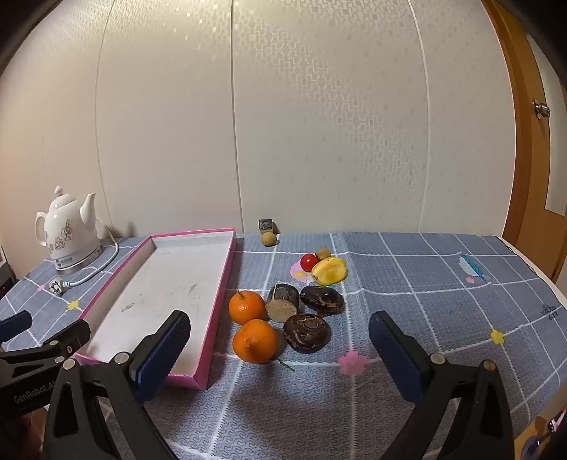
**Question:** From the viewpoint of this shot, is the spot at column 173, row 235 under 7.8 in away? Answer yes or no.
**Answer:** no

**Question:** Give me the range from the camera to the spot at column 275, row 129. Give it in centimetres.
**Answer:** 36.4 cm

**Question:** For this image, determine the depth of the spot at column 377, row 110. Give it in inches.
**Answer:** 12.8 in

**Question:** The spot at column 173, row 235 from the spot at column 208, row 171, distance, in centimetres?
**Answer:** 14.6 cm

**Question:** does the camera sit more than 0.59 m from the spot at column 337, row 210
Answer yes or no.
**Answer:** no

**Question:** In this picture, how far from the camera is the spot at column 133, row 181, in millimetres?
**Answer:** 426 mm

